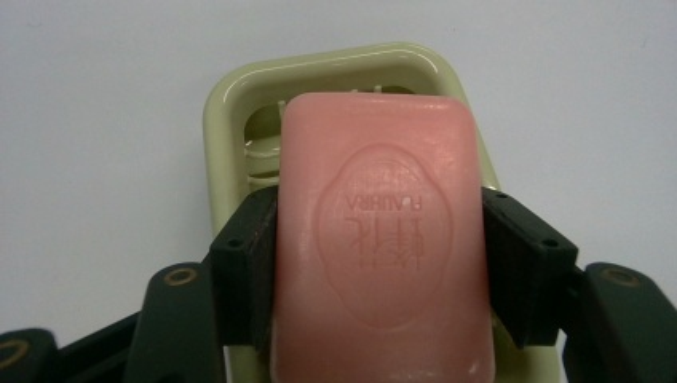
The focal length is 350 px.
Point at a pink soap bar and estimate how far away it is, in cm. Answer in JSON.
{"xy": [382, 316], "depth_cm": 6.9}
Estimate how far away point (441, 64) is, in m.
0.12
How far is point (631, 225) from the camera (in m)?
0.14
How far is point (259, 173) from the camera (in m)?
0.12
